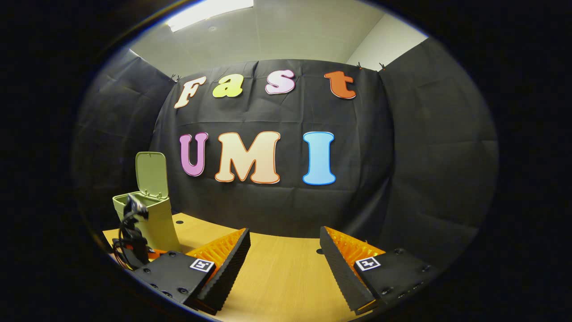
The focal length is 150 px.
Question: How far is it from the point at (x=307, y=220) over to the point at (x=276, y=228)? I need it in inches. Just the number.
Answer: 6.9

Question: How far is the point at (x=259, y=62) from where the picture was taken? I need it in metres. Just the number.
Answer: 0.821

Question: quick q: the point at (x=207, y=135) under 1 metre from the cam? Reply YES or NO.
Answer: YES

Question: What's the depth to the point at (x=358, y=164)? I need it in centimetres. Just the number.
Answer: 68.3

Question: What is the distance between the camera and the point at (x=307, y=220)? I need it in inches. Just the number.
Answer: 27.2

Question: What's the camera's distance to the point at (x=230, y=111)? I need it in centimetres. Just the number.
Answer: 78.4

